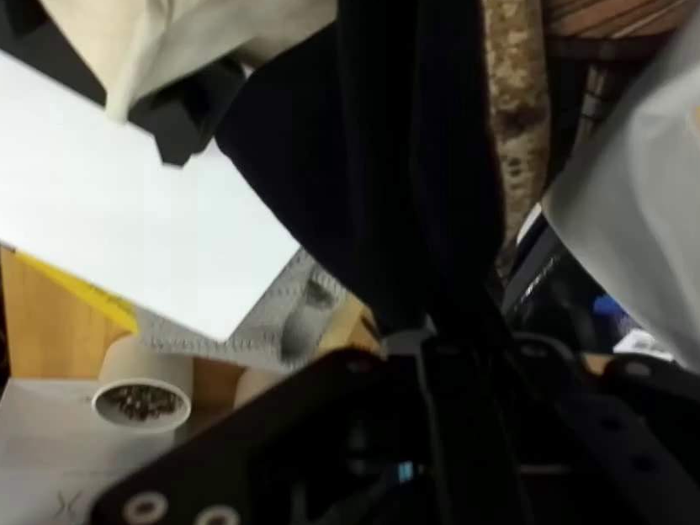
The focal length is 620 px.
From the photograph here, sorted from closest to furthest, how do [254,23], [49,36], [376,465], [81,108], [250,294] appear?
[376,465]
[254,23]
[49,36]
[81,108]
[250,294]

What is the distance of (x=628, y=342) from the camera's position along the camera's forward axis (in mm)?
490

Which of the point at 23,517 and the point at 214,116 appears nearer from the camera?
the point at 214,116

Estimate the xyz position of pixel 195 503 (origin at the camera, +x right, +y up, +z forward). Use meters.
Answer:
(-0.021, -0.033, 0.084)

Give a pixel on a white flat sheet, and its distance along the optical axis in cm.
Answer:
[86,208], 39.4 cm

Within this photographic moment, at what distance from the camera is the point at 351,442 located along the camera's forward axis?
11.9cm

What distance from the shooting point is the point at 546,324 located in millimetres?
477

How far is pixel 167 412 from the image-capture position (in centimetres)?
53.6

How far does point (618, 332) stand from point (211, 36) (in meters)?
0.376

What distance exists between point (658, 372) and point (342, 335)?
1.428 feet

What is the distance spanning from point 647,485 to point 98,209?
1.232 feet

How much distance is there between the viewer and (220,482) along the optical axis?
0.088 metres

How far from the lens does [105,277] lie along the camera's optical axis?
42.4cm

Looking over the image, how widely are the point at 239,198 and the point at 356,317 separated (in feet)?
0.616

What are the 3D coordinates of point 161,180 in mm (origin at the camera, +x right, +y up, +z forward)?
(-116, 50, 378)

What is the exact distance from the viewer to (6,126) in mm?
363

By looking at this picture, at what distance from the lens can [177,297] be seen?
1.413ft

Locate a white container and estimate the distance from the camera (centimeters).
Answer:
(143, 388), 52.8 centimeters

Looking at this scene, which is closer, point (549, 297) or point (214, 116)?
point (214, 116)
